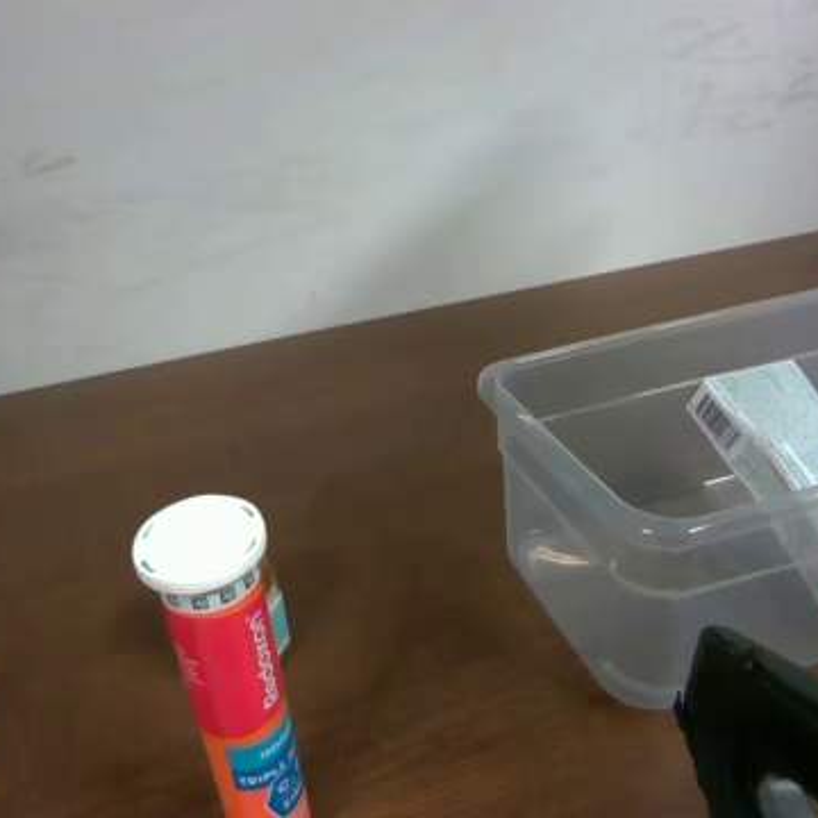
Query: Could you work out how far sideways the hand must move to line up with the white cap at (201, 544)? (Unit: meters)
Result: left by 0.03
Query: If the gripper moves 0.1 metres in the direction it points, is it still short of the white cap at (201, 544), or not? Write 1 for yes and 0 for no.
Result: 0
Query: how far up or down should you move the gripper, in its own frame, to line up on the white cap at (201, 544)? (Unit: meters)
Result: down by 0.04
